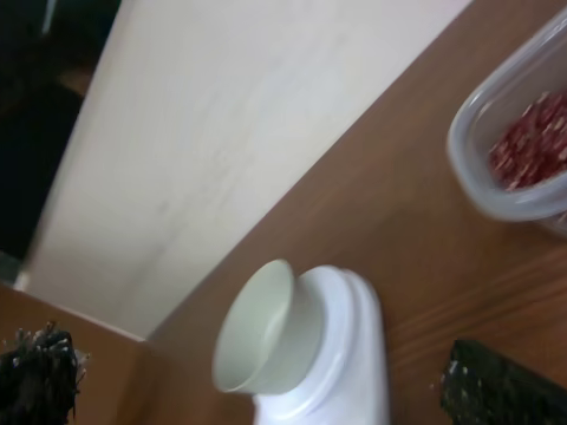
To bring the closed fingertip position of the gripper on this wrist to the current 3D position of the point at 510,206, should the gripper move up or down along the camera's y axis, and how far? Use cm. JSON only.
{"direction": "up", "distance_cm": 3.8}

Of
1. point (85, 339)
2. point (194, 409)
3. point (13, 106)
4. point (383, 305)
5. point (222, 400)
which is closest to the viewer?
point (383, 305)

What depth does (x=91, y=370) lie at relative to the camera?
98.4 cm

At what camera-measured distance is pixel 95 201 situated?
786 millimetres

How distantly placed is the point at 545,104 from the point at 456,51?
0.259 meters

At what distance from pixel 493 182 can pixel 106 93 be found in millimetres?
608

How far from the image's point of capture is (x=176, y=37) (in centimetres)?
55.9

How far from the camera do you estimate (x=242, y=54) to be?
56.6 centimetres

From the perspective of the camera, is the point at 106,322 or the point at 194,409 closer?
the point at 194,409

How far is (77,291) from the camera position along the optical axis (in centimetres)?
99.1

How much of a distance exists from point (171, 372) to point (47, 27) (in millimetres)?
671

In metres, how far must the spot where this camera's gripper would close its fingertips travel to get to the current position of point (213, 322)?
0.616

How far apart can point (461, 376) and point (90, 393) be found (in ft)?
3.602

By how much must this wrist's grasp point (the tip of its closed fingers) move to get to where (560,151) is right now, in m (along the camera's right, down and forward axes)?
(0.154, -0.067, 0.117)

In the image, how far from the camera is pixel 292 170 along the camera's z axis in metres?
0.685

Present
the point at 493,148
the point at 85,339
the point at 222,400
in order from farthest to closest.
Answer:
the point at 85,339
the point at 222,400
the point at 493,148

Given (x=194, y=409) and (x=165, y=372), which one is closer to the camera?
(x=194, y=409)

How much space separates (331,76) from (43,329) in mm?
963

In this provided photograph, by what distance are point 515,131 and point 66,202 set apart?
82.4 centimetres

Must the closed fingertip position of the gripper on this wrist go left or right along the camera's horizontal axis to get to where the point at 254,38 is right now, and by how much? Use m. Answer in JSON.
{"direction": "left", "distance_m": 0.037}

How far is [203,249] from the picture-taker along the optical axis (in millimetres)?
840

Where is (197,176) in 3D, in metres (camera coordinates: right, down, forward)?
(-0.162, -0.068, 0.717)

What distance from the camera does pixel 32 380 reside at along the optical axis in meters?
0.076

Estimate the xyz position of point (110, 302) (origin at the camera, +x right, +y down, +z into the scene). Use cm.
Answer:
(-46.7, 24.4, 100.9)

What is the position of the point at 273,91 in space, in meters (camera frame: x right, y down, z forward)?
(-0.016, -0.189, 0.597)

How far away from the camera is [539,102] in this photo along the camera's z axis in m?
0.242

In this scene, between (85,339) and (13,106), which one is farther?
(85,339)
